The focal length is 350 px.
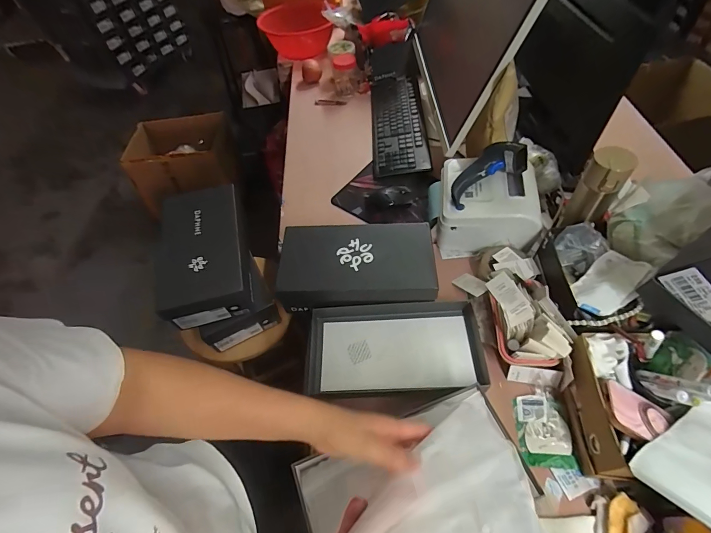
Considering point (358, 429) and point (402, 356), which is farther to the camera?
point (402, 356)

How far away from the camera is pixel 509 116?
30.81 inches

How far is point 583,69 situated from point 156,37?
233.9 centimetres

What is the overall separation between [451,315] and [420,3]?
965 millimetres

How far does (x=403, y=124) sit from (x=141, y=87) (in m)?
1.974

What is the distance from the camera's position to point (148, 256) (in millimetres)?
1736

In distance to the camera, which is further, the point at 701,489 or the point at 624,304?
the point at 624,304

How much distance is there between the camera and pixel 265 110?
1509 mm

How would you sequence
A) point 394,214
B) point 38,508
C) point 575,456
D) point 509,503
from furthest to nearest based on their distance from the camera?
point 394,214 > point 575,456 > point 509,503 > point 38,508

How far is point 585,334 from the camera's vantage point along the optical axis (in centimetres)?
53.8

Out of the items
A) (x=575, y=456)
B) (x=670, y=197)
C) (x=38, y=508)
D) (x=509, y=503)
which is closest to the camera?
(x=38, y=508)

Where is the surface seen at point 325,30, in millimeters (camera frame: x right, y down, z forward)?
(-105, -820, 1233)

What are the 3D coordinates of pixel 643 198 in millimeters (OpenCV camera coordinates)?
(501, -118, 617)

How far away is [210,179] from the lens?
1564 millimetres

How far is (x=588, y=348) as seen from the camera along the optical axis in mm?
524

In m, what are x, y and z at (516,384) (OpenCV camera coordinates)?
(0.276, 0.202, 0.607)

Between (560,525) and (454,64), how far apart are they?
5.087 feet

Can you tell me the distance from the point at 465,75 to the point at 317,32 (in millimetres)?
664

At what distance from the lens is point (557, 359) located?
568mm

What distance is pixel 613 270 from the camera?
59.2 centimetres

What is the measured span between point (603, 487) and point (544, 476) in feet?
0.257

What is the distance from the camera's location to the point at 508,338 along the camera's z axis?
0.596m

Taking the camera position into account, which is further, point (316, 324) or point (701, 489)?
point (316, 324)
